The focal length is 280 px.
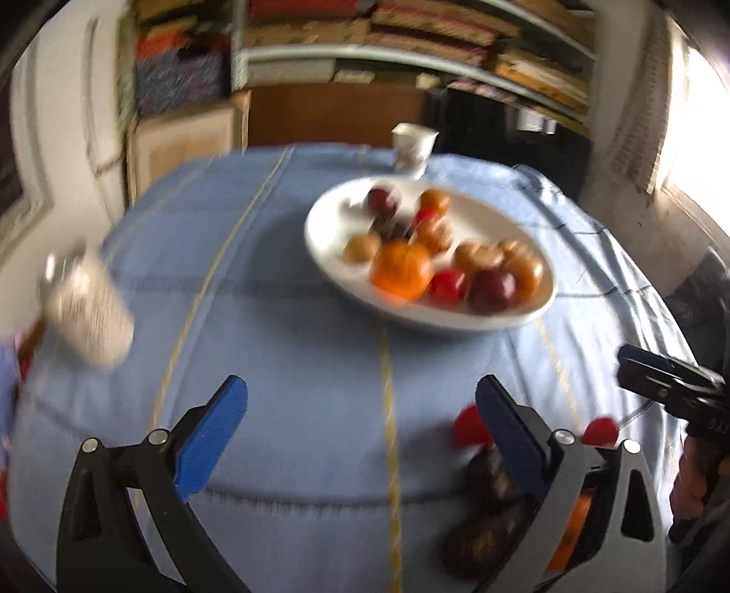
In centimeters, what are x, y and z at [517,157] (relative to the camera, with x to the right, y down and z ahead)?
(77.5, -71.0, 110.2)

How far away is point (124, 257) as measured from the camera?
24.3 centimetres

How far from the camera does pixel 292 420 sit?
0.521 ft

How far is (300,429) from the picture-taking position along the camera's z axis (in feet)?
0.509

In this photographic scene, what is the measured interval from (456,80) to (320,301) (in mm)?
1430

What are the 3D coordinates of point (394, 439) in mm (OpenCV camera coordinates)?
(21, 85, 156)

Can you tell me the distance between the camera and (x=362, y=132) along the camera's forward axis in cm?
110.7

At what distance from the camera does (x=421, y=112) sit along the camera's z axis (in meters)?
1.051

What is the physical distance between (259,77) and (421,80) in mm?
750

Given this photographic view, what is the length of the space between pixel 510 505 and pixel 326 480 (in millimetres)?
107

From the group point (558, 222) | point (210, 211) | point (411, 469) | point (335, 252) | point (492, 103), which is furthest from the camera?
point (492, 103)

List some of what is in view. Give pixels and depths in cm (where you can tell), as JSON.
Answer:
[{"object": "white bowl", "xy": [320, 237]}, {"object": "white jar", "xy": [87, 310]}, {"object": "white cup", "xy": [413, 146], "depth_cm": 41.6}]

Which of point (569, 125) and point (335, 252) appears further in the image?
point (569, 125)

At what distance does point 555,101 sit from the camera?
958mm

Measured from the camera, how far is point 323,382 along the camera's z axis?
0.180 meters

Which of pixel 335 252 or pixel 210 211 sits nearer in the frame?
pixel 335 252

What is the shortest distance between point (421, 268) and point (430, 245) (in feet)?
0.217

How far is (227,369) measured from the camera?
178mm
